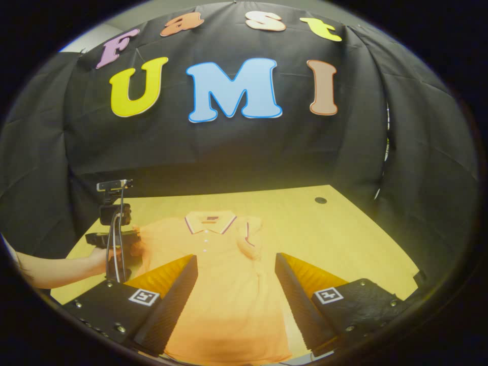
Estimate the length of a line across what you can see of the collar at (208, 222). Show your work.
Physical size ~ 15.3 cm
Edges: (186, 223), (232, 222)
Size in pixels = sqrt((232 - 186)**2 + (223 - 222)**2) = 46 px
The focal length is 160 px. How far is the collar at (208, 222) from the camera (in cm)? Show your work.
Distance = focal length * physical size / size in pixels = 160 * 15.3 / 46 = 53.2 cm
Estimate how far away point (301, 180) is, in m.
0.721
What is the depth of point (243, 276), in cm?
33.0
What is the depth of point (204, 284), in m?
0.306
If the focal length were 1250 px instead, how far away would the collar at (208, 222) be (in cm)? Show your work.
Distance = focal length * physical size / size in pixels = 1250 * 15.3 / 46 = 415.8 cm
